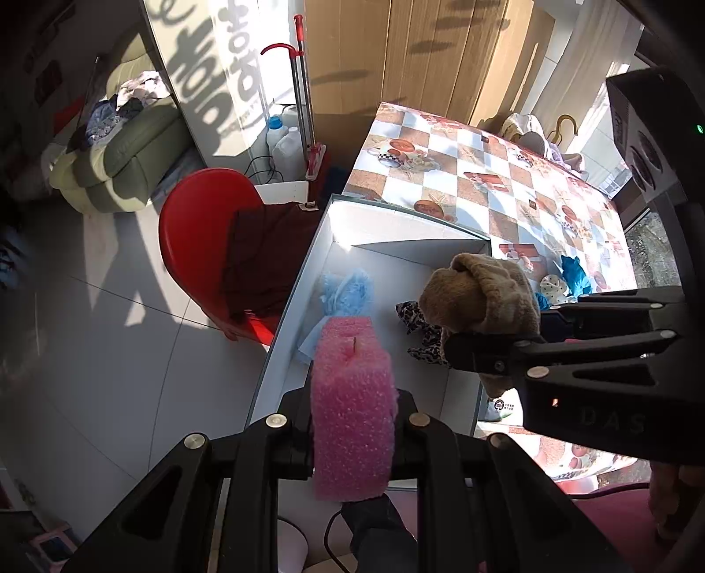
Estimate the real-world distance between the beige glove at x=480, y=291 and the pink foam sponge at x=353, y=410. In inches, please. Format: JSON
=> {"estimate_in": 3.0}
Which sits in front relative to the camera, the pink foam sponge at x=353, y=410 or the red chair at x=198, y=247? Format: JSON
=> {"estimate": "pink foam sponge"}
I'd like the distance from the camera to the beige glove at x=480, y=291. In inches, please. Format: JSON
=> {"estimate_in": 4.1}
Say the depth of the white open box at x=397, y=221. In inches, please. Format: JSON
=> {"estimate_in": 12.7}
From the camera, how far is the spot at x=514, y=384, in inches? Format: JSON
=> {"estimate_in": 3.2}
